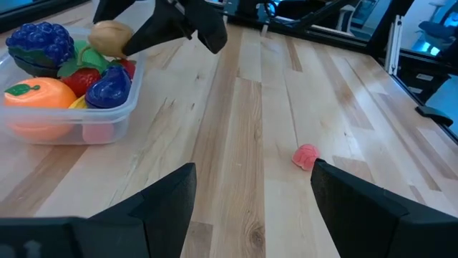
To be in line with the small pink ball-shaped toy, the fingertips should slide 7.1 centimeters to the right.
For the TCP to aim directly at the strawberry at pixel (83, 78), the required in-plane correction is 15.0 centimeters to the left and 2.8 centimeters up.
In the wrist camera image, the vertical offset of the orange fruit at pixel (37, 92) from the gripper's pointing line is 2.0 centimeters up.
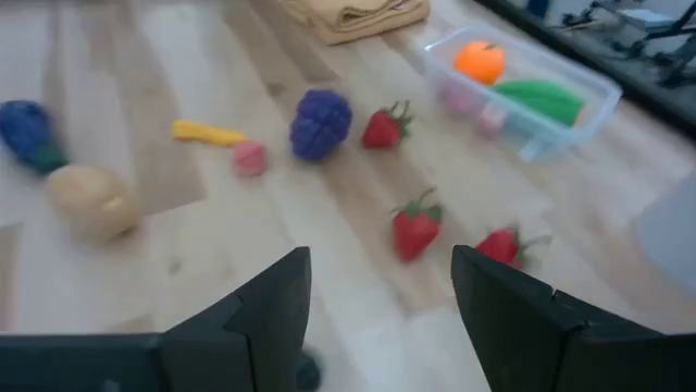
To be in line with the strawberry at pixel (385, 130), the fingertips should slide 2.1 centimeters to the right.
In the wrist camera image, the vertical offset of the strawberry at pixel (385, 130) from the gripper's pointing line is 0.2 centimeters up.
